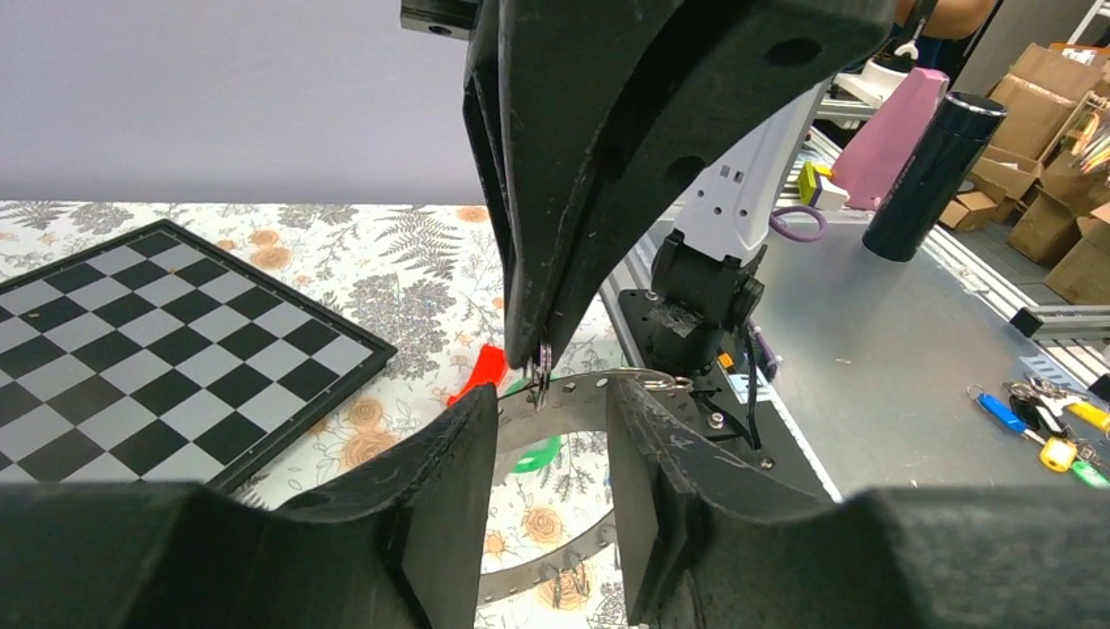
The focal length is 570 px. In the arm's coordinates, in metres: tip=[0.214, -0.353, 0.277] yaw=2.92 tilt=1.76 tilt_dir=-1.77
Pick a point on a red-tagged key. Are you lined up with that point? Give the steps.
Red-tagged key: at (491, 367)
Going straight down, the gripper lands at: (549, 391)
Gap right in the image ≈ -0.029 m
Gap up in the image ≈ 0.253 m
Image right, in the arm's axes = (cos(yaw), sin(yaw)) = (cos(2.92), sin(2.92)) = (-0.976, 0.220)
Image up, in the arm's axes = (-sin(yaw), cos(yaw)) = (-0.220, -0.976)
Move = gap right × image right + gap up × image up = -0.029 × (-0.976, 0.220) + 0.253 × (-0.220, -0.976) = (-0.027, -0.253) m
New position = tip + move = (0.214, -0.353) + (-0.027, -0.253) = (0.187, -0.606) m
Length of the move = √((-0.027)² + (-0.253)²) = 0.254 m
Lined up (within 0.02 m)? 0.254 ≥ 0.02, so no
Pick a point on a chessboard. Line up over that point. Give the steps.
Chessboard: at (174, 363)
Going straight down, the gripper lands at: (549, 391)
Gap right in the image ≈ -0.279 m
Gap up in the image ≈ 0.217 m
Image right, in the arm's axes = (cos(yaw), sin(yaw)) = (cos(2.92), sin(2.92)) = (-0.976, 0.220)
Image up, in the arm's axes = (-sin(yaw), cos(yaw)) = (-0.220, -0.976)
Move = gap right × image right + gap up × image up = -0.279 × (-0.976, 0.220) + 0.217 × (-0.220, -0.976) = (0.225, -0.273) m
New position = tip + move = (0.214, -0.353) + (0.225, -0.273) = (0.439, -0.626) m
Length of the move = √(0.225² + (-0.273)²) = 0.354 m
Lined up before the move (within 0.02 m)? 0.354 ≥ 0.02, so no
